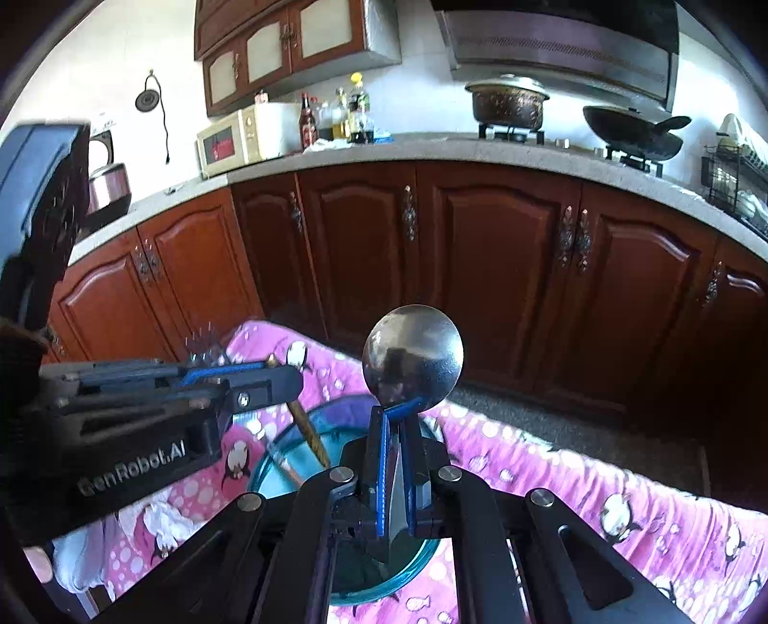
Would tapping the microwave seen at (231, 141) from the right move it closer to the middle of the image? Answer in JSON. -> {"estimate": "no"}
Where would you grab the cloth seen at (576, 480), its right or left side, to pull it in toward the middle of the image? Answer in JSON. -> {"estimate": "left"}
